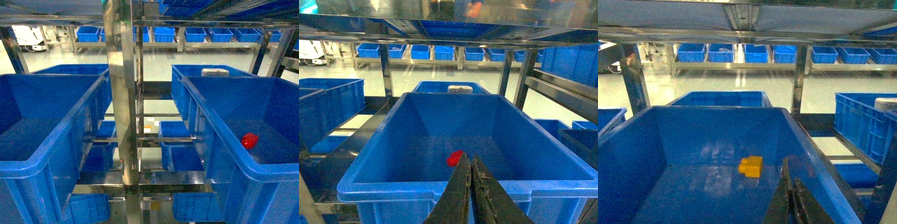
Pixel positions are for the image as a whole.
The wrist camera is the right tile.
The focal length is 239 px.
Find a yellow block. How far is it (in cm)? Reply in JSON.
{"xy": [751, 166], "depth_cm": 61.0}
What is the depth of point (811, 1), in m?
0.190
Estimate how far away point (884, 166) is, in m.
0.330
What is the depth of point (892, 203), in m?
0.329
